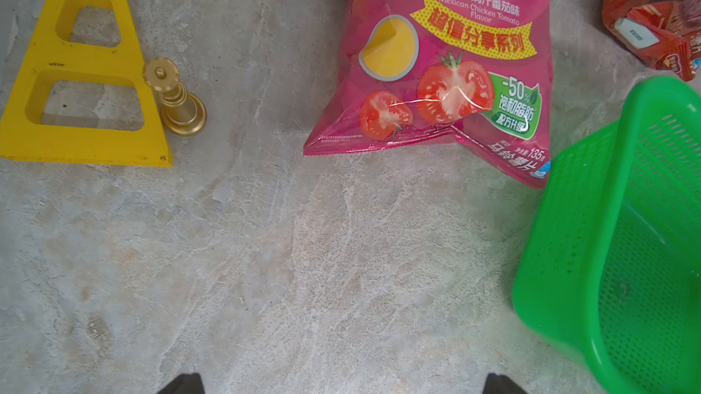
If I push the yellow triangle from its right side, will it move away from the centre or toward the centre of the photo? Away from the centre.
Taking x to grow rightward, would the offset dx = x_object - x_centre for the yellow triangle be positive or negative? Negative.
